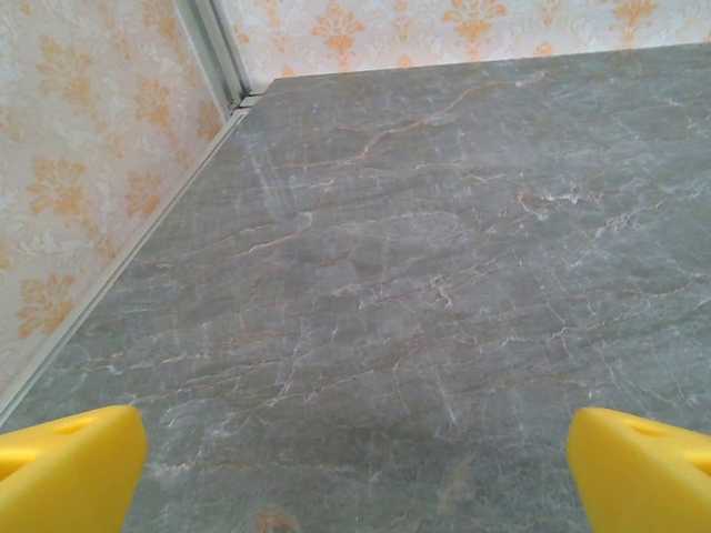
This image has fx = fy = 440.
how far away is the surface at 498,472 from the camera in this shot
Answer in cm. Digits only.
17.5

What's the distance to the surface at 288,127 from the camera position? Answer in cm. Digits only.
41.8

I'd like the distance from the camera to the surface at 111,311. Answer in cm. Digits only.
28.7

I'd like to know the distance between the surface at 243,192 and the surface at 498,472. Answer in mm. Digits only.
271

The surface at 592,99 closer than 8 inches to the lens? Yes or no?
No.

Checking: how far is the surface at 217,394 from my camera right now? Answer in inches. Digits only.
8.9

